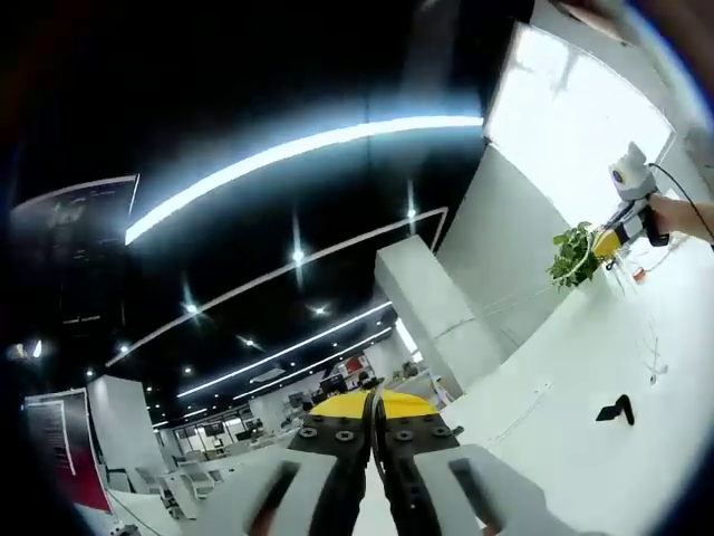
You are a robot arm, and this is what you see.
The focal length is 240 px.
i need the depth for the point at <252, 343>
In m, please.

3.95 m

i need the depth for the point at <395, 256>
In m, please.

3.15 m

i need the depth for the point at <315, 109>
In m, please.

1.53 m

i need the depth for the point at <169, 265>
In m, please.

1.96 m

